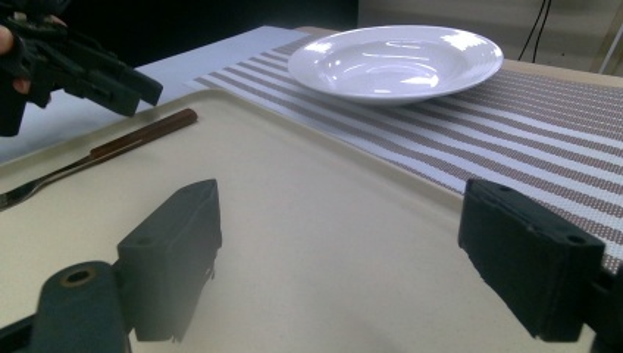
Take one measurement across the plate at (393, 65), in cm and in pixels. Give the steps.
True span ≈ 19.9 cm
Edges: (288, 64), (500, 64)
Span in pixels = 500 - 288 = 212 px
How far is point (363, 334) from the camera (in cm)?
14.2
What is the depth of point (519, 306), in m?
0.08
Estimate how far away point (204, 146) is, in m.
0.28
